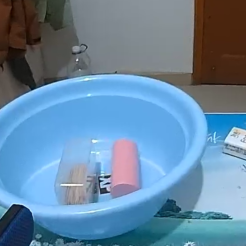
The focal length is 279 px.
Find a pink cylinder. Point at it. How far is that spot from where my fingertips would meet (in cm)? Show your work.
Where the fingertips would meet: at (148, 199), depth ≈ 13.1 cm
Pink cylinder: at (125, 167), depth ≈ 32.1 cm
Ahead = object depth − fingertip depth = 32.1 − 13.1 = 19.0 cm
Right of the fingertips ≈ -2.7 cm
Down from the fingertips ≈ 1.3 cm
Distance = √(ahead² + right² + down²) = √(19.0² + (-2.7)² + 1.3²) = 19.2 cm
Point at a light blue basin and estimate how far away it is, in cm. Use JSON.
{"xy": [0, 135], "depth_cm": 30.5}
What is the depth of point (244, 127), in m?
0.42
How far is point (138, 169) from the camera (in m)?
0.33
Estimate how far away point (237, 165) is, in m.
0.37
